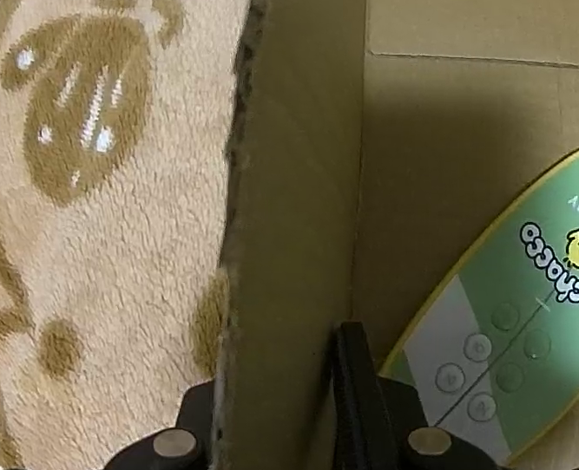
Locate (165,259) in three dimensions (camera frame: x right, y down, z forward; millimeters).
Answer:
(-46, 9, 198)

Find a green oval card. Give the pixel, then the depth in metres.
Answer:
(550, 279), 0.148 metres

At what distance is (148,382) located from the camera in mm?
191

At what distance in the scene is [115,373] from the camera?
196 mm

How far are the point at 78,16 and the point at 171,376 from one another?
0.599ft

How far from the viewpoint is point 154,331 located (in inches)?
7.62

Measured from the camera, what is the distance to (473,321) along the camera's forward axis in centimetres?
15.1

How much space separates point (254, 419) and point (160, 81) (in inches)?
6.97

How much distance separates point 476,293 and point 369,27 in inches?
3.87

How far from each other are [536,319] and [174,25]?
0.185 meters

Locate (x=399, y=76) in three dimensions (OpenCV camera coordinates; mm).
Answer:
(37, -53, 173)

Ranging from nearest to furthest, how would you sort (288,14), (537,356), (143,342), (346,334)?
1. (288,14)
2. (346,334)
3. (537,356)
4. (143,342)

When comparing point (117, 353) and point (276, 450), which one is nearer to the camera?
point (276, 450)

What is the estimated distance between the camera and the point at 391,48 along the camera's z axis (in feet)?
0.575

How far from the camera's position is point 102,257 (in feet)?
0.681

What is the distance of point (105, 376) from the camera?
197mm

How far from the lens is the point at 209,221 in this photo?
19.4 cm
